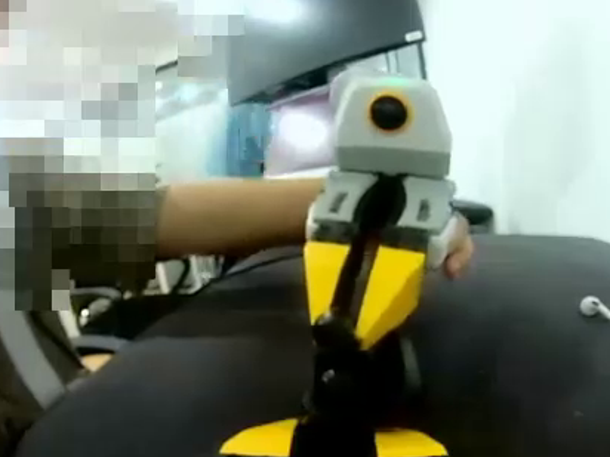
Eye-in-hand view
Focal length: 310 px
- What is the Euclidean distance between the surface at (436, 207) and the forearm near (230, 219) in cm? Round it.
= 21
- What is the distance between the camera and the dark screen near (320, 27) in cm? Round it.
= 61
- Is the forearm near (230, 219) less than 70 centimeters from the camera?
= Yes
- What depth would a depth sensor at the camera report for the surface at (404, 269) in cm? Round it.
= 12
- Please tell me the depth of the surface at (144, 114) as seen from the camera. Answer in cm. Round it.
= 263
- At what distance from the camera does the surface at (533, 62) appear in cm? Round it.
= 63
